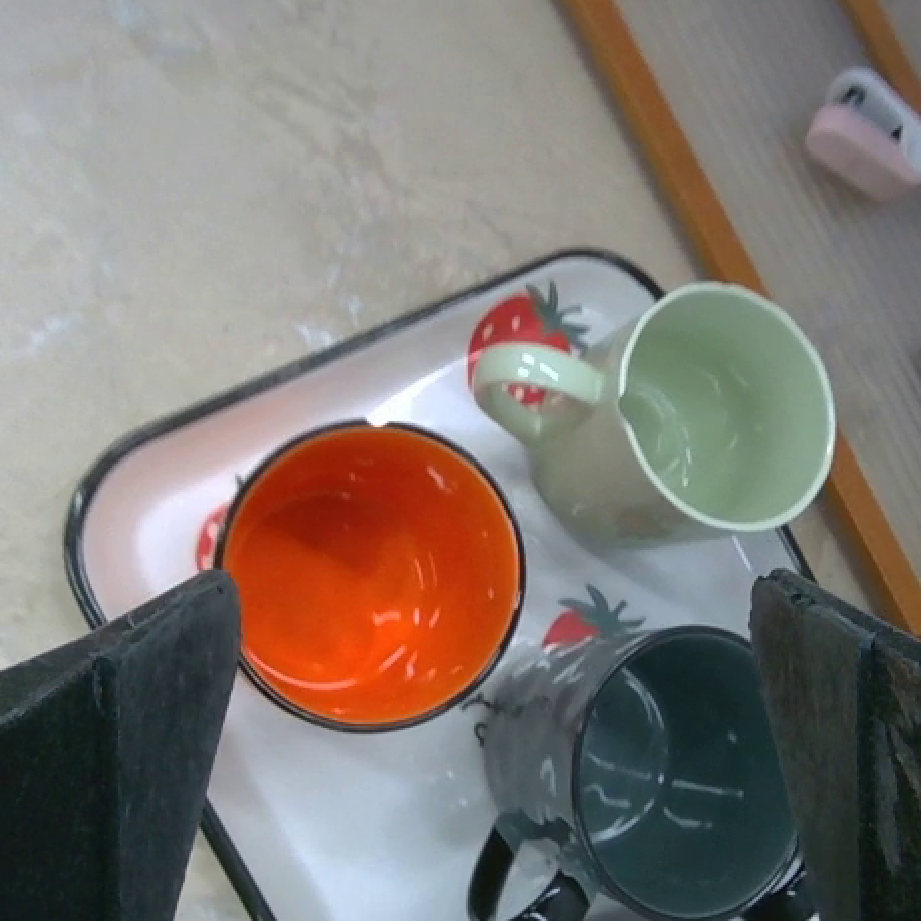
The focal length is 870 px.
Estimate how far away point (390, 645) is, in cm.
31.6
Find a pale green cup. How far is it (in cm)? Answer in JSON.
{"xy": [679, 430], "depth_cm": 37.6}
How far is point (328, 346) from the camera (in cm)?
34.1
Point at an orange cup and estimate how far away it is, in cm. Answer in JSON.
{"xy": [372, 542], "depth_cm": 31.5}
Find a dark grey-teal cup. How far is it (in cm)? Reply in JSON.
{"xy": [627, 731], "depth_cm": 35.6}
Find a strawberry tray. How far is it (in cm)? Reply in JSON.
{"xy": [348, 817], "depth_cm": 31.2}
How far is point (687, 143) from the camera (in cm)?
39.7
